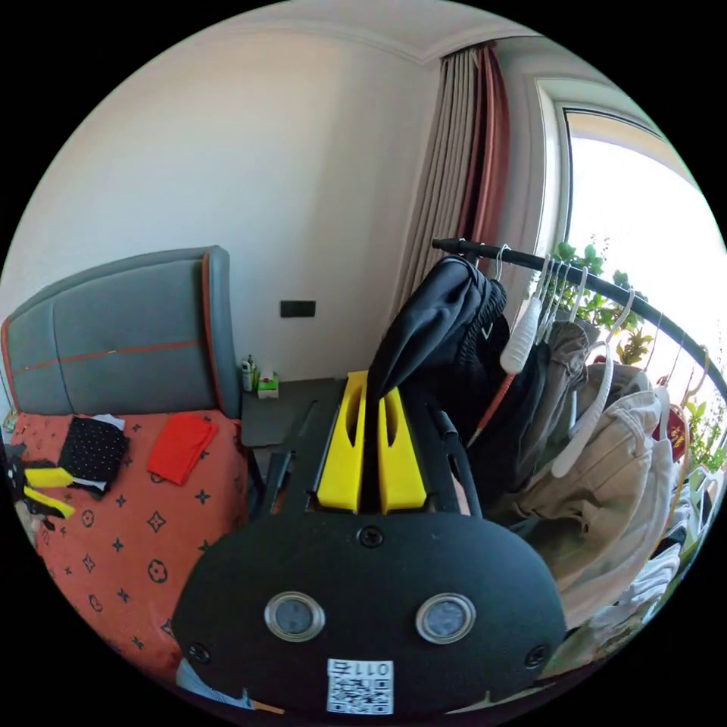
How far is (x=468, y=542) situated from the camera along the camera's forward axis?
40 mm

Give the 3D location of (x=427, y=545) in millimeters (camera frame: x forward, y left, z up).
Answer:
(41, -16, -43)

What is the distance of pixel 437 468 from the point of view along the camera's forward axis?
6.6 cm

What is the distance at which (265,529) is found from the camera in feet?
0.143

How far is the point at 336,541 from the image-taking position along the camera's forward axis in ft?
0.140

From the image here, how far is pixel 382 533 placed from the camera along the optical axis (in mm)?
45

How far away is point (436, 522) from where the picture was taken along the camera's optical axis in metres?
0.046

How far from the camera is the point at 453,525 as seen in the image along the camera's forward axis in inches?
1.76

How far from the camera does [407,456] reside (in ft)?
0.233

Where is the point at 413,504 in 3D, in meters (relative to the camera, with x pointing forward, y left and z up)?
(0.057, -0.015, -0.041)

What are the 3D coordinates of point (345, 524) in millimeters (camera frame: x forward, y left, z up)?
(47, 5, -40)

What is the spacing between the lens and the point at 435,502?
0.056 metres
